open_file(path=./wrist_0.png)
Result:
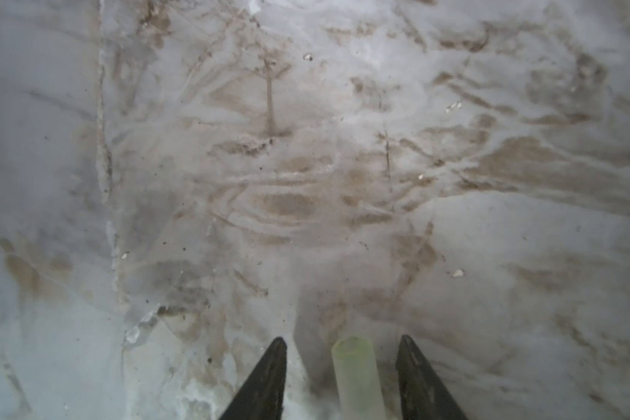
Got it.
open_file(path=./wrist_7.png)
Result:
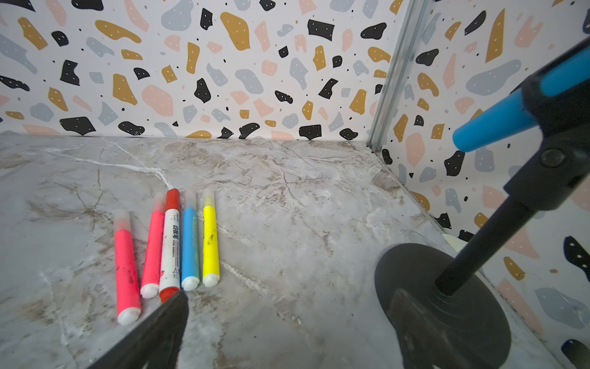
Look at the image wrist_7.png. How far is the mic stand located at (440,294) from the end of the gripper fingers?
179 mm.
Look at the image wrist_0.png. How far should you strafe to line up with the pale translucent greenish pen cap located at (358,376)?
6 mm to the right.
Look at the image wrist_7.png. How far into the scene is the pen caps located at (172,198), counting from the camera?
270 mm.
